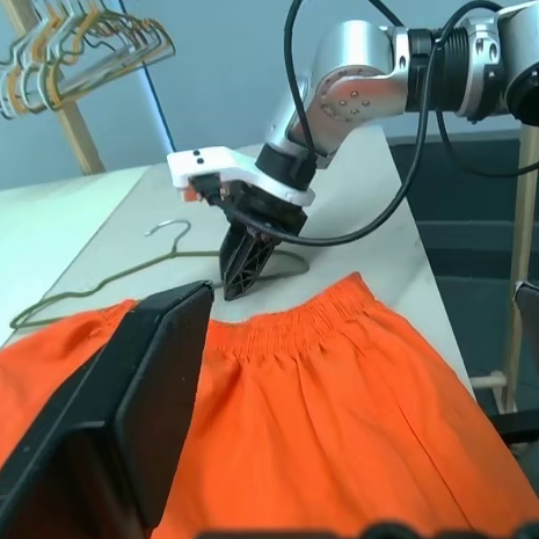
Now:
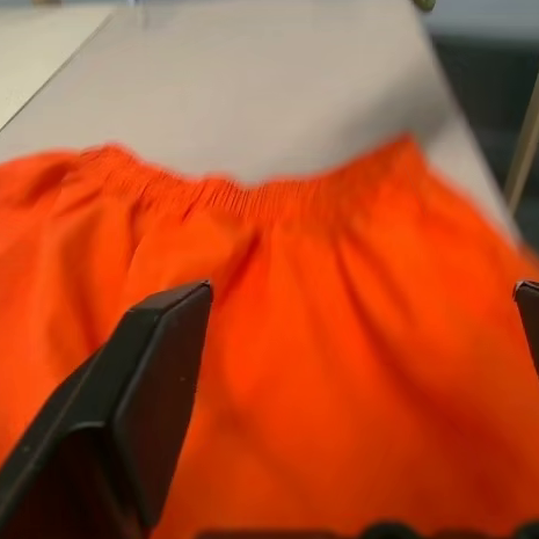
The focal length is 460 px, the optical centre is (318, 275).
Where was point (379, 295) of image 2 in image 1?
[326, 417]
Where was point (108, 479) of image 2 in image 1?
on the gripper
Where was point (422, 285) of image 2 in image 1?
[358, 407]
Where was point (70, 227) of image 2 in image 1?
hidden
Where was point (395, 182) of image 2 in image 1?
[346, 315]
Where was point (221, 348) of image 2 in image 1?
[201, 471]
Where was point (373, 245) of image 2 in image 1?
[324, 373]
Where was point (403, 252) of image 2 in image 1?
[346, 378]
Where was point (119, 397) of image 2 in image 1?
on the gripper
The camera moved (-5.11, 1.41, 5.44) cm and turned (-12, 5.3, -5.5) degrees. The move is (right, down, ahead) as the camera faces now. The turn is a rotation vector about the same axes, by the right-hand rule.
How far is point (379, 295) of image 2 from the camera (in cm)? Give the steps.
Match in image 1: (326, 417)
Lens distortion: small
Without the rotation = (326, 417) rotated by (12, -5.3, 5.5) degrees = (275, 315)
Parallax in x = 275 - 379 = -104 px
Pixels from centre = 275 - 318 = -43 px
Depth = (focal length * move right - pixels from centre * move ahead) / parallax = (460 * (-5.11) - (-43) * 5.44) / (-104) = (-2350.6 - (-233.92)) / (-104) = -2116.68 / (-104) = 20.4 cm
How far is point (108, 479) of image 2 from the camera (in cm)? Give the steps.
Match in image 1: it moves with the camera, so can't triangulate
Depth by eye ~ 6.2 cm
